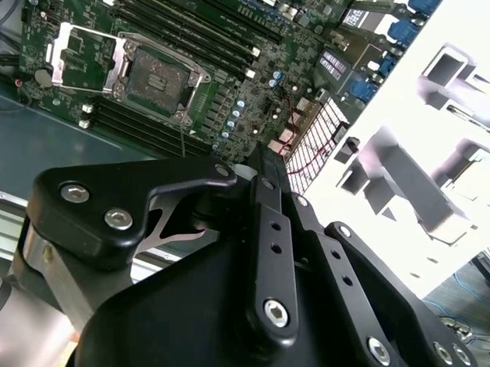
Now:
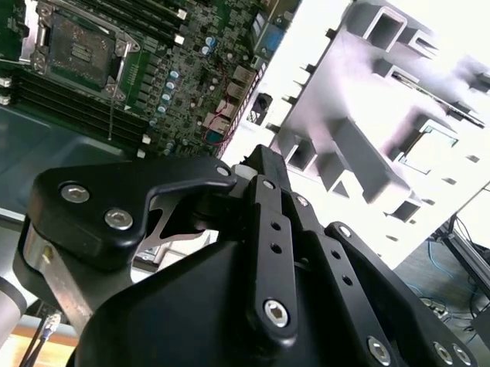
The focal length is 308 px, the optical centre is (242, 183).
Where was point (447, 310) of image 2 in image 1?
[472, 331]
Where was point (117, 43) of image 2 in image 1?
[191, 75]
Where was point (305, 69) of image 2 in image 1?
hidden
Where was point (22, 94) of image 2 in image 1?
[99, 119]
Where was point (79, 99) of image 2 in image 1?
[150, 123]
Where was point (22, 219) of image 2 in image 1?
hidden
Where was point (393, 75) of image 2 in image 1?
[447, 108]
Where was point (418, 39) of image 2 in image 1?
[475, 76]
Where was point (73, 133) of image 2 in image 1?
[141, 154]
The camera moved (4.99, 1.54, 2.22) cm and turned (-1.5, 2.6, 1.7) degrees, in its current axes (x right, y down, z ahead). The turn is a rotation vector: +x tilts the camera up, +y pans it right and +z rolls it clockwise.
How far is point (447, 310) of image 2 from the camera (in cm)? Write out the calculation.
Match in image 1: (472, 331)
Lens distortion: small
Corrected for the turn = (472, 331) rotated by (1.5, -2.6, -1.7) degrees = (452, 310)
Parallax in x = 452 − 447 = 5 px, too small to triangulate
Depth by eye ≈ 195.3 cm
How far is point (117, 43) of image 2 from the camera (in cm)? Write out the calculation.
Match in image 1: (191, 75)
Lens distortion: small
Corrected for the turn = (191, 75) rotated by (1.5, -2.6, -1.7) degrees = (173, 67)
Parallax in x = 173 − 117 = 56 px
Pixels from centre = 173 − 242 = -69 px
Depth = (focal length × move right − pixels from centre × move ahead) / parallax = (308 × 4.99 − (-69) × 2.22) / 56 = (1536.92 − (-153.18)) / 56 = 1690.1 / 56 = 30.2 cm
